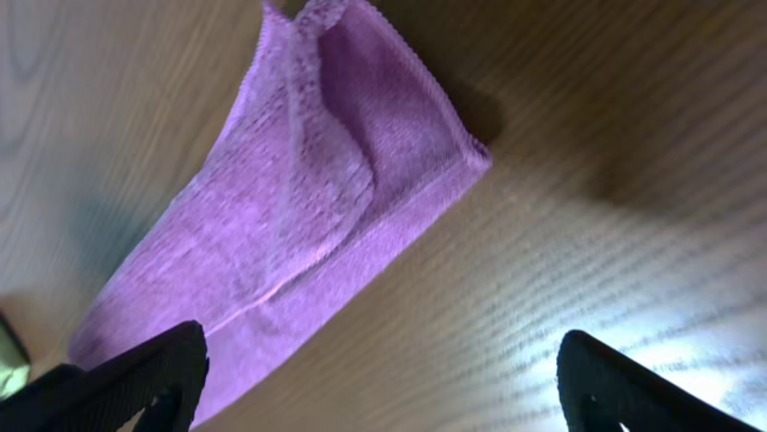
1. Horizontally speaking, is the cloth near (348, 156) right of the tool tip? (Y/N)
N
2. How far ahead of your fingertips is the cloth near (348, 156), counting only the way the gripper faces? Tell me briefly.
Looking down the gripper's axis, the fingertips are behind the cloth near (348, 156) by 78 mm.
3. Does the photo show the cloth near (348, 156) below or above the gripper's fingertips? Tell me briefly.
The cloth near (348, 156) appears above the gripper's fingertips in the photo.
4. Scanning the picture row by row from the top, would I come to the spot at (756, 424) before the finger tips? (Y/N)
N.
